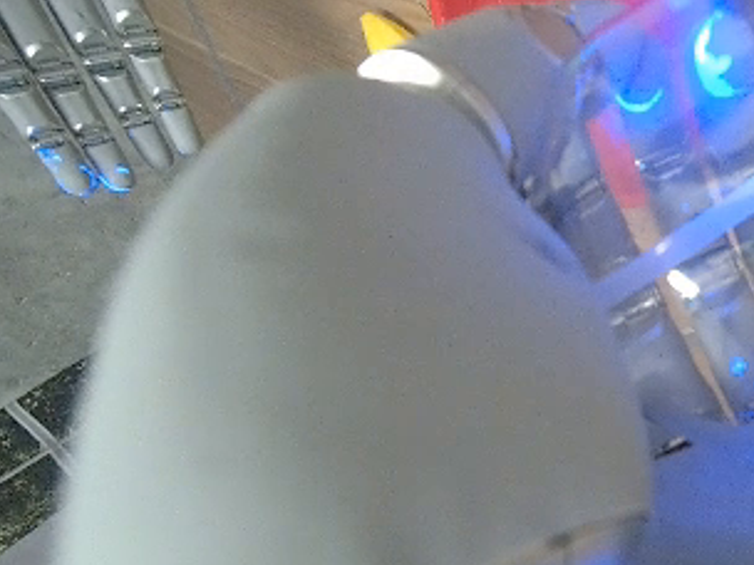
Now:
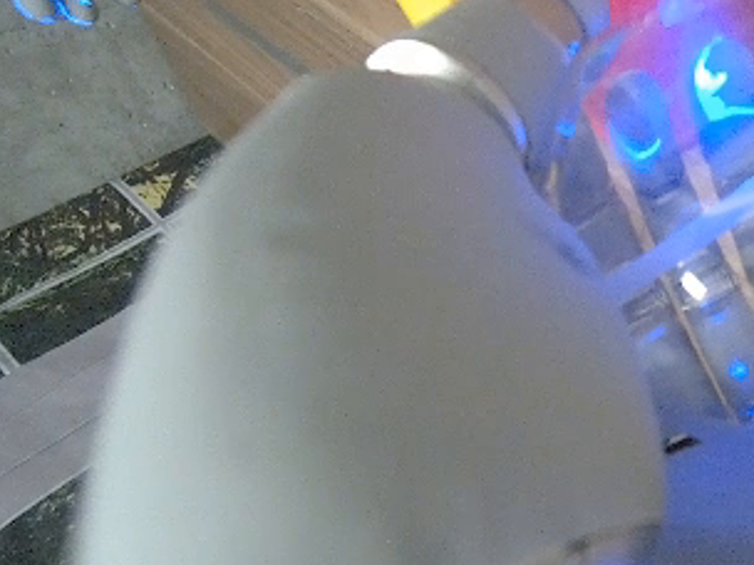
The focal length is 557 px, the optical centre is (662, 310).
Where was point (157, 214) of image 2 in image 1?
hidden
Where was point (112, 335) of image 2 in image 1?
hidden
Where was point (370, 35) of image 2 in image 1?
hidden
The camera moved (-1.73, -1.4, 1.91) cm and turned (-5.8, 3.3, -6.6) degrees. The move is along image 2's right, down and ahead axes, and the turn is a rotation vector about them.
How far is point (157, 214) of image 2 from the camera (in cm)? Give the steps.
Same point in image 1: hidden, so can't triangulate
Depth by eye ≈ 75.9 cm
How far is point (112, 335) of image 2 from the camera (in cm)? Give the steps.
Same point in image 1: hidden, so can't triangulate
Depth by eye ≈ 63.5 cm
